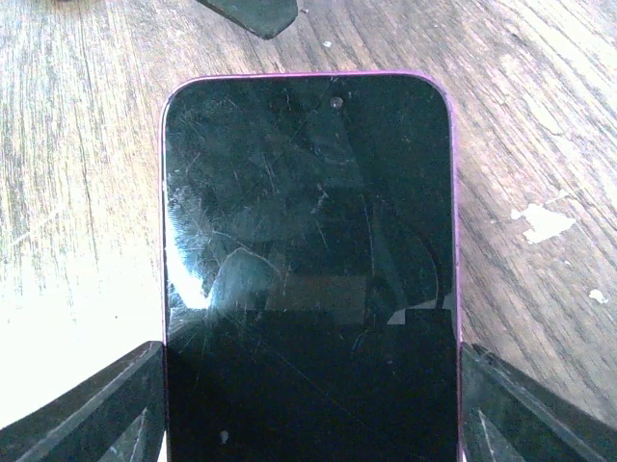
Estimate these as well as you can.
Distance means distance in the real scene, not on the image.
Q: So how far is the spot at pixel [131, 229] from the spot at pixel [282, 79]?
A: 0.092 meters
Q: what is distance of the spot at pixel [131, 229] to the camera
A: 0.145 meters
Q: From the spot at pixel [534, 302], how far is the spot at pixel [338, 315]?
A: 0.086 meters
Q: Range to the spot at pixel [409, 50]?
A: 0.174 meters
